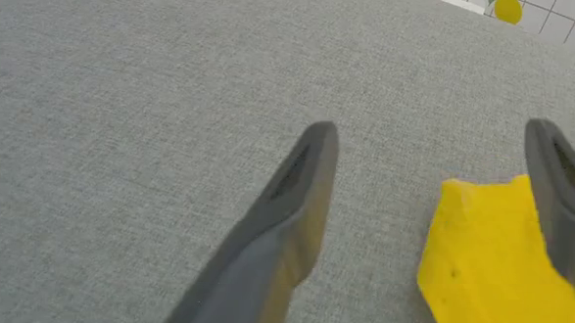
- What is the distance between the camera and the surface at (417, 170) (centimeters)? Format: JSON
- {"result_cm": 20.7}
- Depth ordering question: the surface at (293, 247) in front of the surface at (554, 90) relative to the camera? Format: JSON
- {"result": true}
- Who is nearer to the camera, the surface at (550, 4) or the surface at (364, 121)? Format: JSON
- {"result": "surface at (364, 121)"}
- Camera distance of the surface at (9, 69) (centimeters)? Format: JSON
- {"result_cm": 24.6}
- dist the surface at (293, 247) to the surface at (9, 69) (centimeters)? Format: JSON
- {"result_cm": 21.3}
